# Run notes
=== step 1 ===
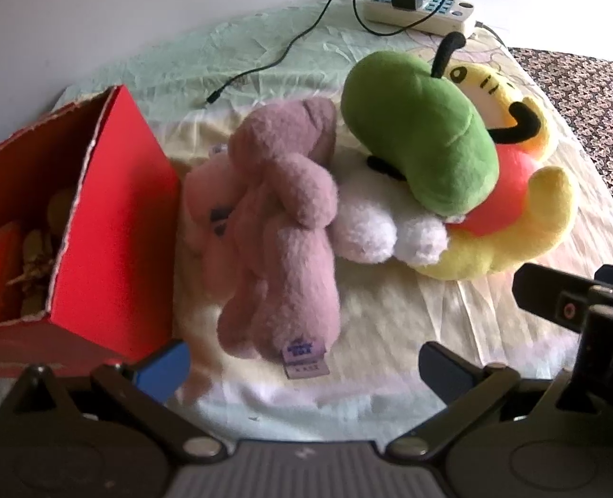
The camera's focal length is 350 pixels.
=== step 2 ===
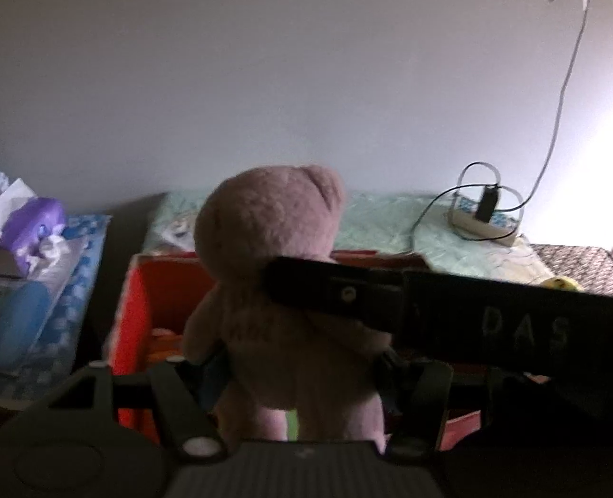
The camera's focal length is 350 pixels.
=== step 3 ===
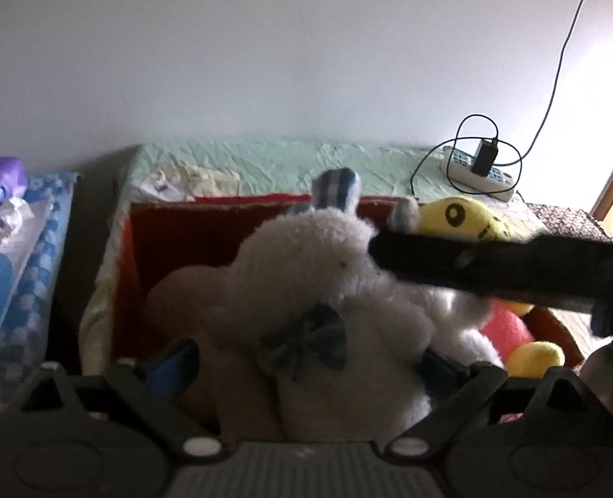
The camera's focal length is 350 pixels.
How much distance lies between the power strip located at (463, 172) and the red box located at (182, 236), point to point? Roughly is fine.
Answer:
581 millimetres
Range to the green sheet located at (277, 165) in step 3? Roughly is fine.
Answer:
565 millimetres
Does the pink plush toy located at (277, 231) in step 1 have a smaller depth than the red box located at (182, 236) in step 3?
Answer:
yes
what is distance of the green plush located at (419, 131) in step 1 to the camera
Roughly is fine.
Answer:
170 millimetres
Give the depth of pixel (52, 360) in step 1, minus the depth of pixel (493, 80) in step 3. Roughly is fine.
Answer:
-480 millimetres
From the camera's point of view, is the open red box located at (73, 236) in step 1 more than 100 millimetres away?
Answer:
yes
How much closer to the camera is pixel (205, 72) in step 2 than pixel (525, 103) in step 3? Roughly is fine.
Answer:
174 millimetres
